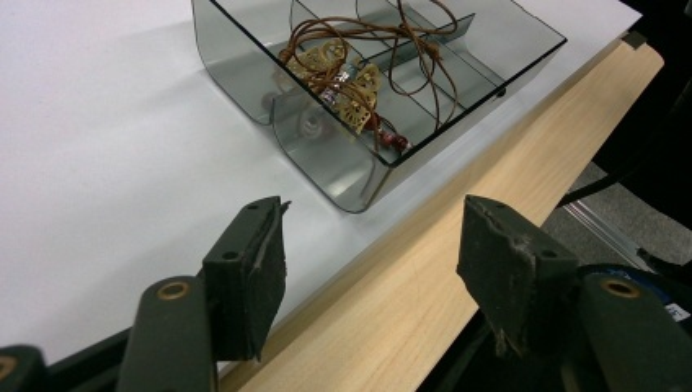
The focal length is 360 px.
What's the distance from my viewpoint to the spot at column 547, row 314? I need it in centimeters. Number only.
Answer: 7
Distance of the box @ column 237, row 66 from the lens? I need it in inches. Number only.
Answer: 6
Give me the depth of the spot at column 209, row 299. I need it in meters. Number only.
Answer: 0.07
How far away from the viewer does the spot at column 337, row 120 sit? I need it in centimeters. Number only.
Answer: 13
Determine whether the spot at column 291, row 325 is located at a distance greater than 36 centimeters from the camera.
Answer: No.
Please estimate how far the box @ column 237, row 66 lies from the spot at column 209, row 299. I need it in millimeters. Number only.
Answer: 126
